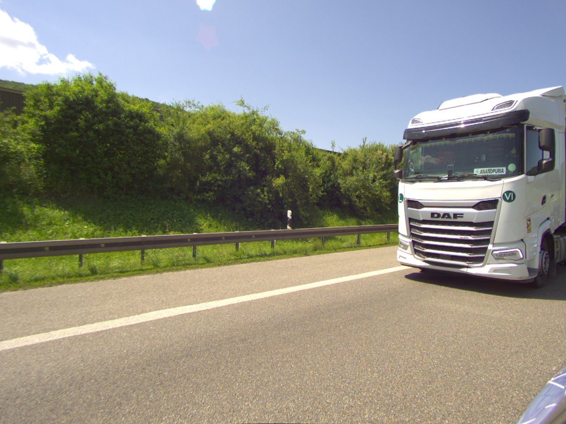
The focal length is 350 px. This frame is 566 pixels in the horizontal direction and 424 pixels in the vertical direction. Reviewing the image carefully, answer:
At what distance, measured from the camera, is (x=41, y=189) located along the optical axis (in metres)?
10.6

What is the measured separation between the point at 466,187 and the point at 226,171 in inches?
376

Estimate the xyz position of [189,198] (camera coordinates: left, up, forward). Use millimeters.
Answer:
(3659, 516, 13700)

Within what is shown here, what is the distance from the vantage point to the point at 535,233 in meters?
6.29

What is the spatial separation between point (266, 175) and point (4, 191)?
29.1 feet

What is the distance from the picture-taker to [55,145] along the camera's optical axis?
11.1 m

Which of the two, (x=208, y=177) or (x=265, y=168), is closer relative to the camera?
(x=208, y=177)

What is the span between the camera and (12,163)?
1082 centimetres

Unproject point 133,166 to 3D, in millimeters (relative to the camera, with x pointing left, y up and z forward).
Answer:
(5539, 1601, 12894)

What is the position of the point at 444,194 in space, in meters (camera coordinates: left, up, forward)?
(-3.11, 0.33, 6.83)

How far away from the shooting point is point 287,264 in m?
8.85

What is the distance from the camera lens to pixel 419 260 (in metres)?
7.21

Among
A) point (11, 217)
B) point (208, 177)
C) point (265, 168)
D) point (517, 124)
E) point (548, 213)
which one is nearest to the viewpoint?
point (517, 124)

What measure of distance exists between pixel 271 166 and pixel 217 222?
4.12 metres

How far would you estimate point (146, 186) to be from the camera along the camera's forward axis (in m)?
12.7

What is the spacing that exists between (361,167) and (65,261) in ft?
48.6

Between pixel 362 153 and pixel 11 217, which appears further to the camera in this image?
pixel 362 153

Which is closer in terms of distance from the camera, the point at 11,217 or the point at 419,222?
the point at 419,222

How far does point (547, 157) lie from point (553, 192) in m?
1.05

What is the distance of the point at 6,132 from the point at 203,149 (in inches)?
247

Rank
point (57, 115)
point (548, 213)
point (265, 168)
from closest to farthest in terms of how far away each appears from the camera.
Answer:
point (548, 213), point (57, 115), point (265, 168)

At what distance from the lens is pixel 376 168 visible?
2113 centimetres

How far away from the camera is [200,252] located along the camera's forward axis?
9374mm
